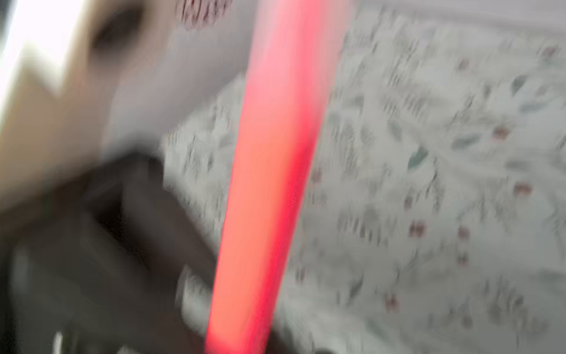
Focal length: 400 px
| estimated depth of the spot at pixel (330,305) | 40.2 centimeters |
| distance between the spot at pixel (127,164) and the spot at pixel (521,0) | 64.5 centimeters |
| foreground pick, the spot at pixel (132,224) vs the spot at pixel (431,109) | the spot at pixel (132,224) |
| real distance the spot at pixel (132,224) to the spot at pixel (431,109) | 48.0 centimeters |
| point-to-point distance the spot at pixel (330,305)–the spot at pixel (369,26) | 46.4 centimeters |
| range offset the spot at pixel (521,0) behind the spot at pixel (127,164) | 46.8 centimeters |
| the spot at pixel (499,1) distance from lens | 62.7 centimeters |
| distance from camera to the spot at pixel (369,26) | 69.0 centimeters |
